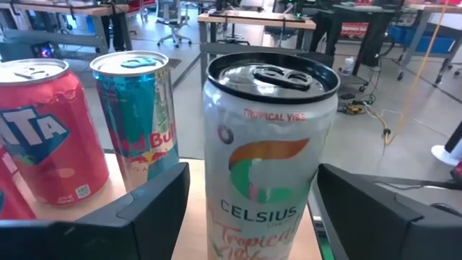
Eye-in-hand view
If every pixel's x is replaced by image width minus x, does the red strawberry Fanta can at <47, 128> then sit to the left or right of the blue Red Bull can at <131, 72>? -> Right.
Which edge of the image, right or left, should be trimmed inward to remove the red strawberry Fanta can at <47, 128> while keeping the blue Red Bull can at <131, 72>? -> Left.
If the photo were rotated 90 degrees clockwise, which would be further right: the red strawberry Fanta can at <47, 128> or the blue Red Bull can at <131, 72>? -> The blue Red Bull can.
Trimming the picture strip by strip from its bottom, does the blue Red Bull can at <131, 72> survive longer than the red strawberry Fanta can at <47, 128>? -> Yes.
